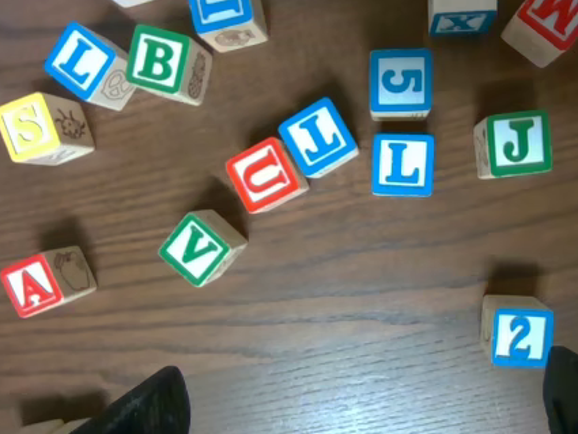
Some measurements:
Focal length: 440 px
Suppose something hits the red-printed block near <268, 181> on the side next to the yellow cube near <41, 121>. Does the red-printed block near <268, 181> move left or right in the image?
right
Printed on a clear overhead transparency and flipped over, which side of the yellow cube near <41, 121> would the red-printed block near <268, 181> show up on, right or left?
left
